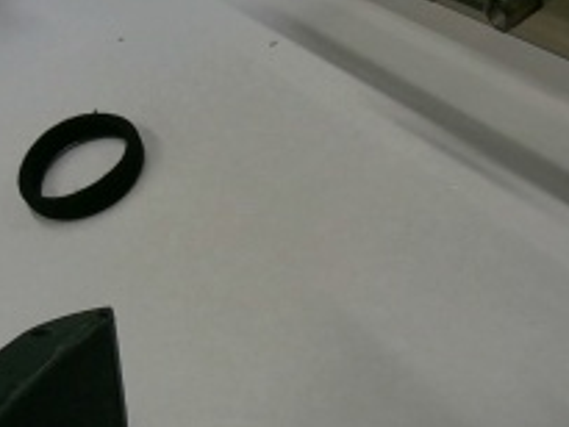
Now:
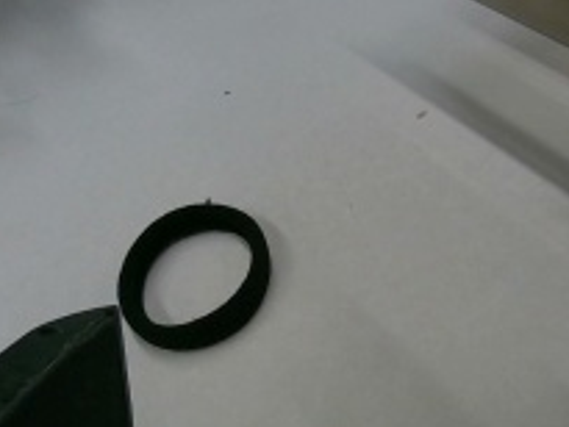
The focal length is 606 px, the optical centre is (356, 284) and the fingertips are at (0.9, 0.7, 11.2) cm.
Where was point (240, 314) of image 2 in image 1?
[116, 189]
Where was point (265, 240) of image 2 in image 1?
[139, 137]
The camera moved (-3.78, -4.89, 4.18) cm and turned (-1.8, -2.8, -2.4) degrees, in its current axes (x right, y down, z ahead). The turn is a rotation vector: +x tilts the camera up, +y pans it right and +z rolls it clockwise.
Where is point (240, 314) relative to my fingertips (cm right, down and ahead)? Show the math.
In image 1: (116, 189)
Lens distortion: small
With the camera's turn undone = (116, 189) rotated by (1.8, 2.8, 2.4) degrees = (153, 162)
Shift in y = 162 - 314 = -152 px
Pixels from centre = 162 - 284 = -122 px
Depth = (focal length * move down - pixels from centre * move ahead) / shift = (606 * (-4.89) - (-122) * 4.18) / (-152) = (-2963.34 - (-509.96)) / (-152) = -2453.38 / (-152) = 16.1 cm
Right of the camera = (x - centre x) * depth / focal length = (240 - 356) * 16.1 / 606 = -3.1 cm
Down from the camera = (y - centre y) * depth / focal length = (314 - 284) * 16.1 / 606 = 0.8 cm
Offset = (right, down, depth) - fingertips = (-3.1, 0.8, 16.1) - (0.9, 0.7, 11.2) = (-4.0, 0.1, 4.9) cm
Between the fingers? no
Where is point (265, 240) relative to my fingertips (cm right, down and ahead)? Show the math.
In image 1: (139, 137)
Lens distortion: small
With the camera's turn undone = (139, 137) rotated by (1.8, 2.8, 2.4) degrees = (177, 111)
Shift in y = 111 - 240 = -129 px
Pixels from centre = 111 - 284 = -173 px
Depth = (focal length * move down - pixels from centre * move ahead) / shift = (606 * (-4.89) - (-173) * 4.18) / (-129) = (-2963.34 - (-723.14)) / (-129) = -2240.2 / (-129) = 17.4 cm
Right of the camera = (x - centre x) * depth / focal length = (265 - 356) * 17.4 / 606 = -2.6 cm
Down from the camera = (y - centre y) * depth / focal length = (240 - 284) * 17.4 / 606 = -1.3 cm
Offset = (right, down, depth) - fingertips = (-2.6, -1.3, 17.4) - (0.9, 0.7, 11.2) = (-3.5, -2.0, 6.2) cm
Between the fingers? no
